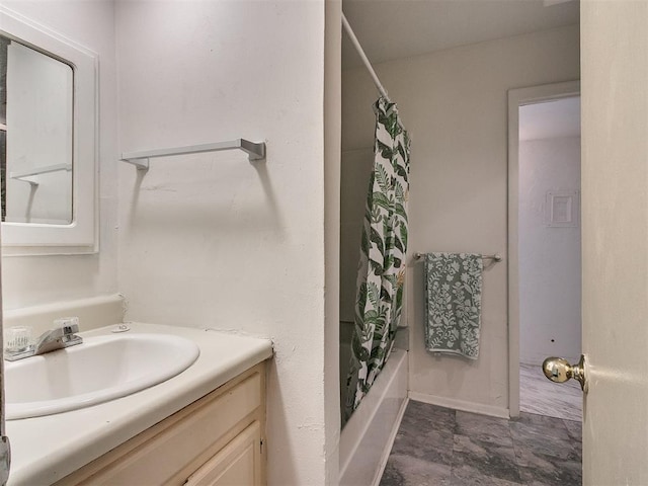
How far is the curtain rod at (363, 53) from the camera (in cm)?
146.1
